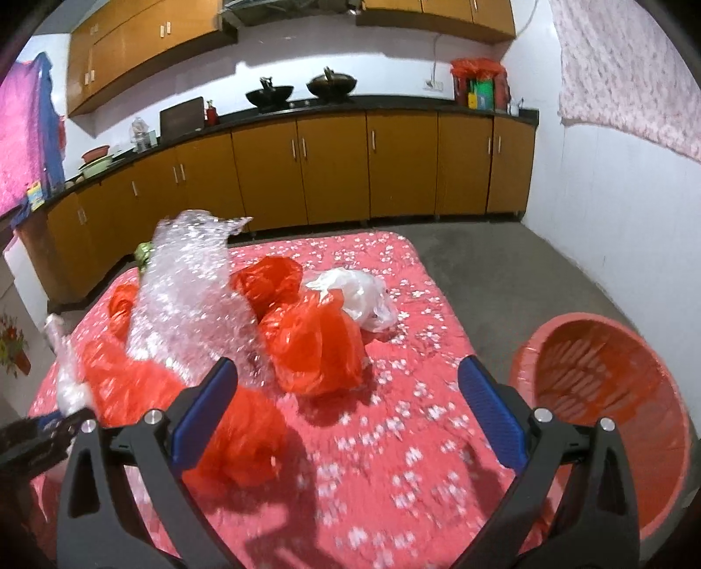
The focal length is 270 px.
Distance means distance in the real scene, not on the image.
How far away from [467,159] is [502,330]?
1.090 metres

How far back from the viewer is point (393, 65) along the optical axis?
4.871ft

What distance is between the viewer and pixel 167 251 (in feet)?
0.593

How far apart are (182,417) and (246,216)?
65.15 inches

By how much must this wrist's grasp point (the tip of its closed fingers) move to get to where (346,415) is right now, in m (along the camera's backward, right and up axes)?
(-0.053, -0.003, -0.059)

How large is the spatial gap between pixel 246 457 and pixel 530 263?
156.4 centimetres

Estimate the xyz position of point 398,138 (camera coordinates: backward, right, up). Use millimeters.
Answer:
(-1342, 279, 832)

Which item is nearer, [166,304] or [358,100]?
[166,304]

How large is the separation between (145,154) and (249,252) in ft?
5.294

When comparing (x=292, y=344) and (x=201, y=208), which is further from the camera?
(x=201, y=208)

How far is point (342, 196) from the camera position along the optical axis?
1.527 m

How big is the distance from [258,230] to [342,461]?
5.497 feet

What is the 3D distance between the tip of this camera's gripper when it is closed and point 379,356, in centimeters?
10.4

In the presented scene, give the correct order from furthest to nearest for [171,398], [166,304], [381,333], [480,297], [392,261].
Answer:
[480,297] → [392,261] → [381,333] → [166,304] → [171,398]

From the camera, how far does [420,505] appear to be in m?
0.121

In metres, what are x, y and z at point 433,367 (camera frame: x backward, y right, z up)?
(-0.210, 0.071, -0.068)

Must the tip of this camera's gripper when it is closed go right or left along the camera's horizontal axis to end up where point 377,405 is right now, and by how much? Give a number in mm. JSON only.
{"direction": "right", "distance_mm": 20}

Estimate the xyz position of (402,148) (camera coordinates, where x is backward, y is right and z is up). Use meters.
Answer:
(-1.375, 0.307, 0.786)

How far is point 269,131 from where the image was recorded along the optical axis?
1272 mm

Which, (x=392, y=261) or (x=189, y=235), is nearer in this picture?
(x=189, y=235)

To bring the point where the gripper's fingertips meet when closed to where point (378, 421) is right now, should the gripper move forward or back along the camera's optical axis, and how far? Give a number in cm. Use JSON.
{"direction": "forward", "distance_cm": 4.7}

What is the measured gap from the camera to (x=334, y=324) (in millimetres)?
162

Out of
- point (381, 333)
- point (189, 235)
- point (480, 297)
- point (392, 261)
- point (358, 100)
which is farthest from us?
point (358, 100)

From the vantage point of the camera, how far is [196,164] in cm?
131.3

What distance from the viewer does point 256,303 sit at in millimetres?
199

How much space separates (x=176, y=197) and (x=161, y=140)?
2.483ft

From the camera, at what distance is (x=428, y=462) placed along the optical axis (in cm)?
14.5
